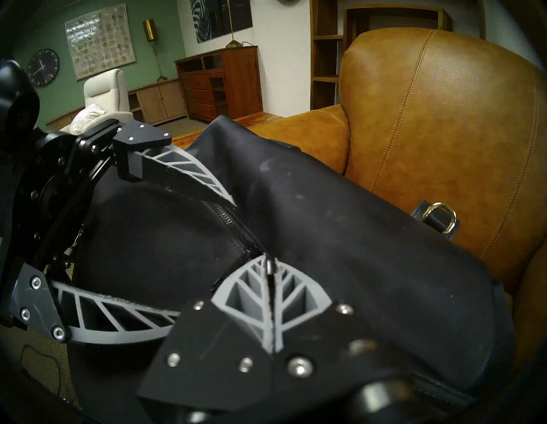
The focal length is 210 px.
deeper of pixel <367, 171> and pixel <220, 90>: Pixel <220, 90>
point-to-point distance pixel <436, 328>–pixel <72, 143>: 21.6 centimeters
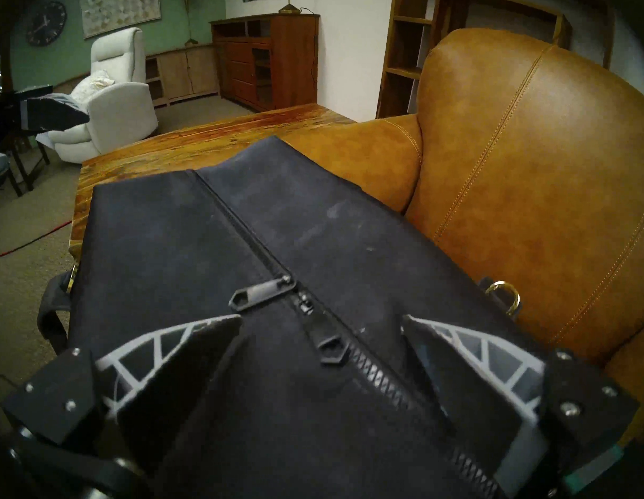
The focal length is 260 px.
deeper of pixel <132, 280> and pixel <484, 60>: Pixel <484, 60>
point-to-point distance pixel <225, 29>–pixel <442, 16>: 273.2 centimeters
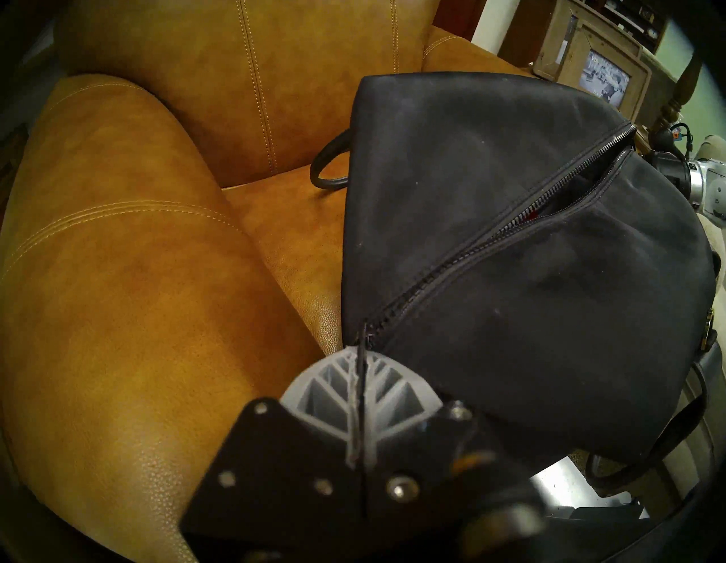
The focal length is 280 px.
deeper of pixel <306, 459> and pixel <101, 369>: Pixel <101, 369>
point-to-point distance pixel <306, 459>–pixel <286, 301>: 19.5 centimeters
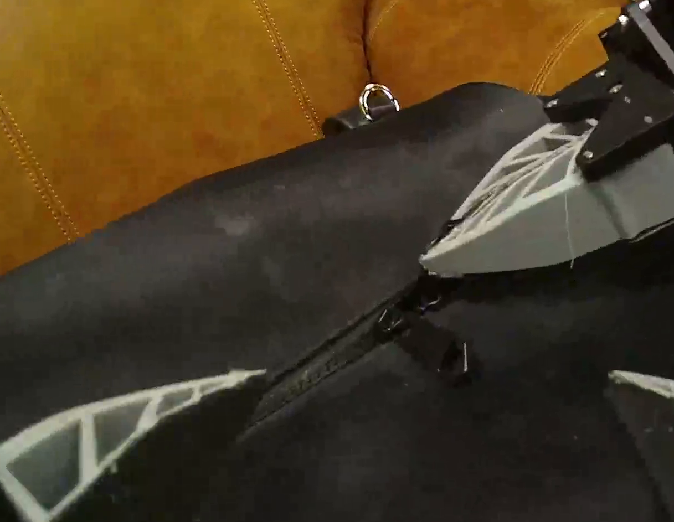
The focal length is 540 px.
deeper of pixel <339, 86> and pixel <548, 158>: Pixel <339, 86>
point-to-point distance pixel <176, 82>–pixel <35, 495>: 54.8 centimeters
